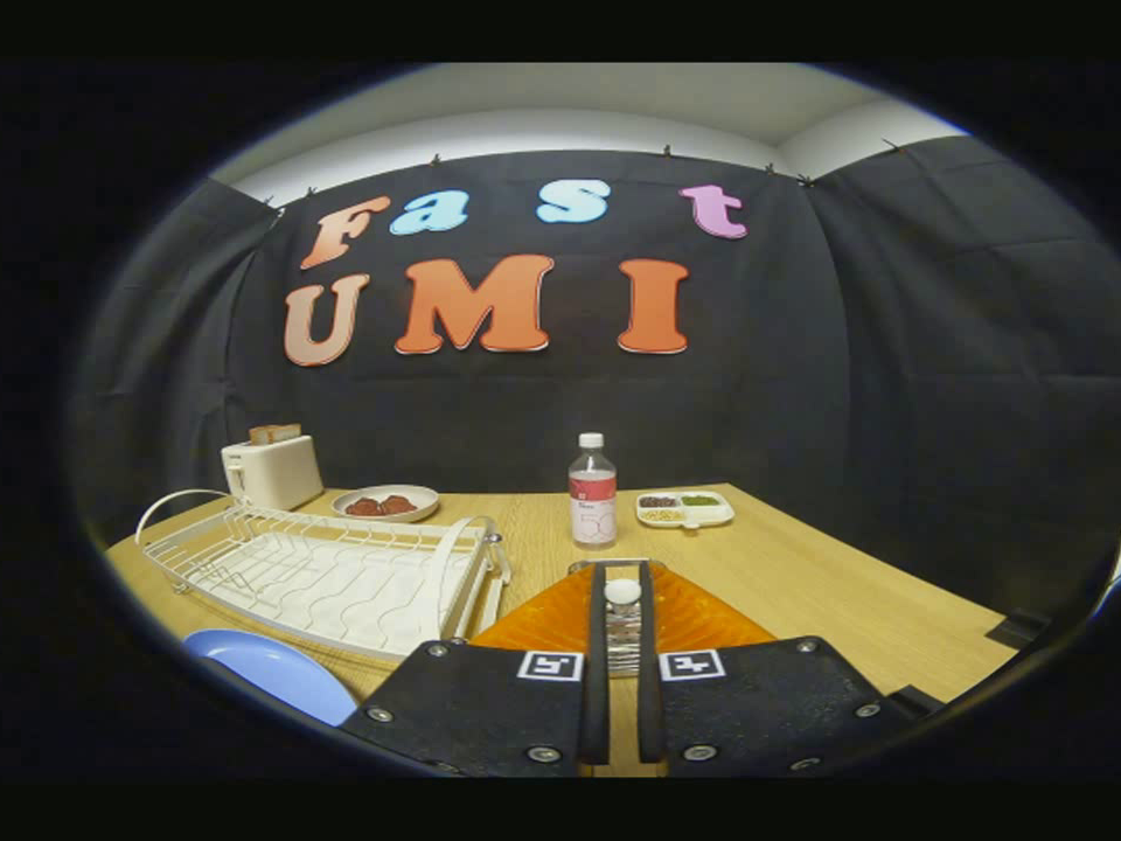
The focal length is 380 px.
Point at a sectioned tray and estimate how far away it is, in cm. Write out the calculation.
Location: (684, 508)
Endpoints: (635, 509), (733, 509)
Size in pixels = 733 - 635 = 98 px
Real size ~ 16.4 cm
Depth = focal length * real size / size in pixels = 380 * 16.4 / 98 = 63.6 cm
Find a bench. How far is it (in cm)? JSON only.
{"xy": [846, 584], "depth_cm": 34.8}
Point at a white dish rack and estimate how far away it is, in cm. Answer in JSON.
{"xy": [320, 572], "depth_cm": 31.9}
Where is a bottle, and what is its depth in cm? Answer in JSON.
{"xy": [593, 491], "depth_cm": 46.2}
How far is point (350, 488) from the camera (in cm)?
74.2
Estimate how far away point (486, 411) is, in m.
0.76
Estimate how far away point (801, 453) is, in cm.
83.5
